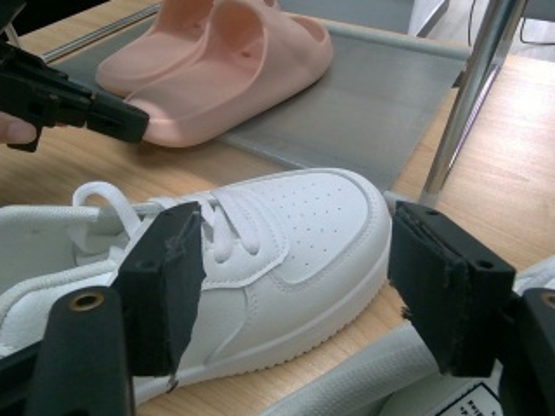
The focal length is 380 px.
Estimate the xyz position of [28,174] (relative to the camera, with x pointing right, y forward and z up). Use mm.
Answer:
(-214, 315, 29)

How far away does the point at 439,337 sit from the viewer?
8.1cm

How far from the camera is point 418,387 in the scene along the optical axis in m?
0.140

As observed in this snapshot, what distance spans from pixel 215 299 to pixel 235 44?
0.320 metres

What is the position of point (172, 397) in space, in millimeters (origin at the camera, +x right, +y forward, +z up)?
(-54, 190, -97)

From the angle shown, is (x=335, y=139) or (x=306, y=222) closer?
(x=306, y=222)

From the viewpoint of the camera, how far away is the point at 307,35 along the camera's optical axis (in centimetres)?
36.4

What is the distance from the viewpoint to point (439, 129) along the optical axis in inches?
13.14

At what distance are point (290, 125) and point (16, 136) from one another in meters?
0.212

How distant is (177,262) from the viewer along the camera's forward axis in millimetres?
79

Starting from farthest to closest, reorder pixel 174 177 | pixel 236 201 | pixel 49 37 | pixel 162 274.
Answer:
pixel 49 37, pixel 174 177, pixel 236 201, pixel 162 274

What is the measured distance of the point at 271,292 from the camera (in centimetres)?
16.7

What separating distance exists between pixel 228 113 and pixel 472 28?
6.618 feet

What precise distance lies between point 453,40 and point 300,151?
6.310ft

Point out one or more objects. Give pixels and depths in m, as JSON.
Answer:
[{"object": "metal rack leg", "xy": [462, 96], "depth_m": 0.197}]

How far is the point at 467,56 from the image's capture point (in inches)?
16.33

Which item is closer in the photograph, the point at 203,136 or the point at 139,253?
the point at 139,253

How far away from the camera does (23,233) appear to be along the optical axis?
0.147 metres
